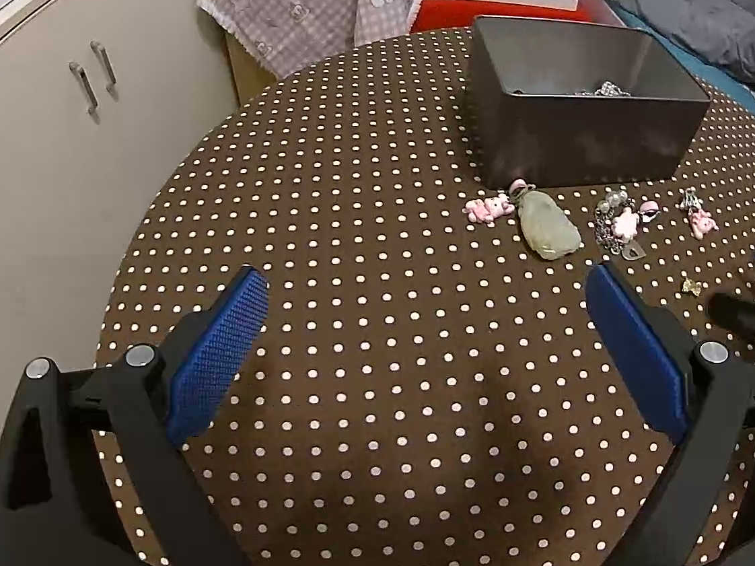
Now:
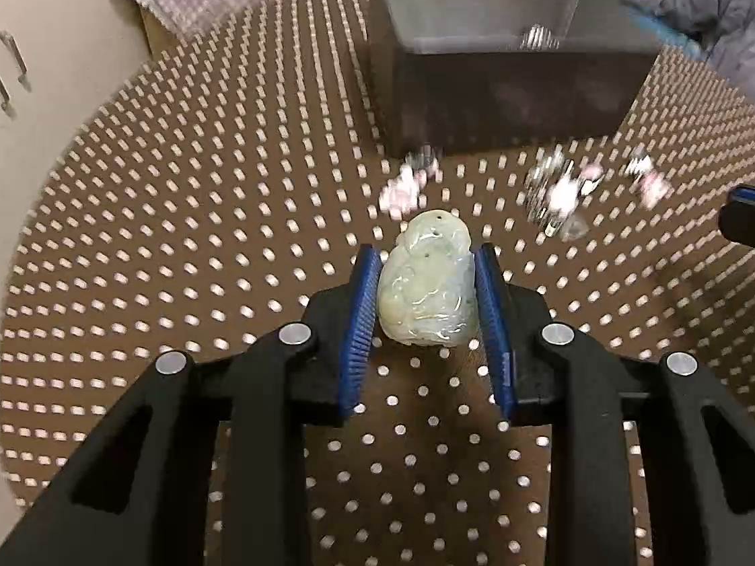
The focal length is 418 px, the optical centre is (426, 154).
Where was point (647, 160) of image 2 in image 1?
[697, 200]
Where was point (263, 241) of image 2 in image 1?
[378, 245]
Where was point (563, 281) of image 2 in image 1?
hidden
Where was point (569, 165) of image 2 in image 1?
[631, 201]
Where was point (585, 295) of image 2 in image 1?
hidden
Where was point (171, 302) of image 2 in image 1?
[294, 289]
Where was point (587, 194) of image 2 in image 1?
[645, 224]
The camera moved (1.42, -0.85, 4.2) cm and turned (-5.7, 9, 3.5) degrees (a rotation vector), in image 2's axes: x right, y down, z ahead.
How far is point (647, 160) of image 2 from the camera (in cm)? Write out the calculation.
In image 1: (697, 200)
Lens distortion: too large to triangulate
Depth by eye ≈ 22.5 cm
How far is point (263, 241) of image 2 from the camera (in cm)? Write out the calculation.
In image 1: (378, 245)
Lens distortion: too large to triangulate
Depth by eye ≈ 16.5 cm
